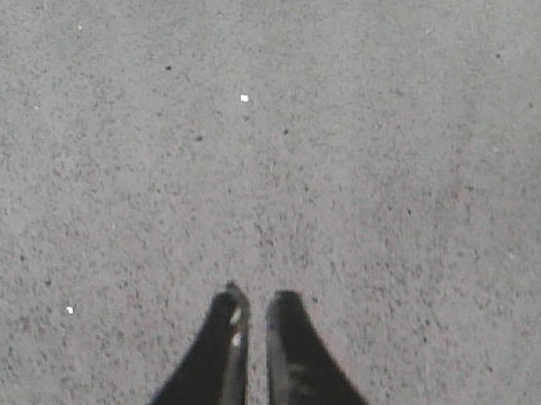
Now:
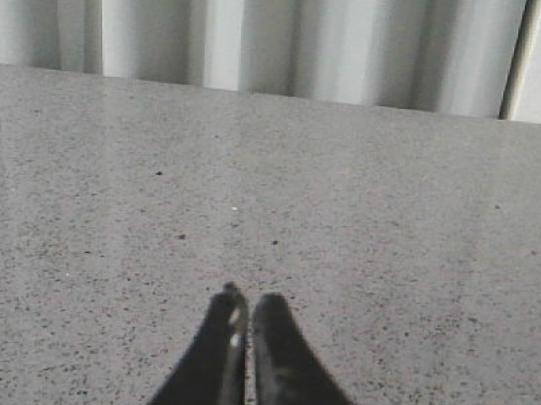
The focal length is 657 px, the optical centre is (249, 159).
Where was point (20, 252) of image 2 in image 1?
[58, 176]
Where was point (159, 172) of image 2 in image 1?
[168, 67]
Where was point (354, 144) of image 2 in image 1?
out of view
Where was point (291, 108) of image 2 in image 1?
out of view
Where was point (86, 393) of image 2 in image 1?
[141, 306]
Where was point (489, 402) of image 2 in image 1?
[481, 269]
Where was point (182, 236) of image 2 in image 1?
[199, 137]
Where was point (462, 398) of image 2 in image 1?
[458, 268]
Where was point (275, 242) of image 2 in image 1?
[285, 132]
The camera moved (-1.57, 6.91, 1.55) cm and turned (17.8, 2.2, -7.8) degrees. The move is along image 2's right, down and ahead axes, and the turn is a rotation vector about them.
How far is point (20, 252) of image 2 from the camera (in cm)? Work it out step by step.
Match in image 1: (58, 176)
Lens distortion: small
Corrected for the turn = (58, 176) rotated by (-17.8, -2.2, 7.8) degrees = (4, 359)
Shift in y = 359 − 252 = 107 px
Pixels from centre = 359 − 159 = 200 px
Depth = (focal length × move down − pixels from centre × move ahead) / shift = (657 × 6.91 − 200 × 1.55) / 107 = (4539.87 − 310) / 107 = 4229.87 / 107 = 39.5 cm
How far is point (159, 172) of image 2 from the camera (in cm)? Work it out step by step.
Match in image 1: (168, 67)
Lens distortion: small
Corrected for the turn = (168, 67) rotated by (-17.8, -2.2, 7.8) degrees = (141, 260)
Shift in y = 260 − 172 = 88 px
Pixels from centre = 260 − 159 = 101 px
Depth = (focal length × move down − pixels from centre × move ahead) / shift = (657 × 6.91 − 101 × 1.55) / 88 = (4539.87 − 156.55) / 88 = 4383.32 / 88 = 49.8 cm
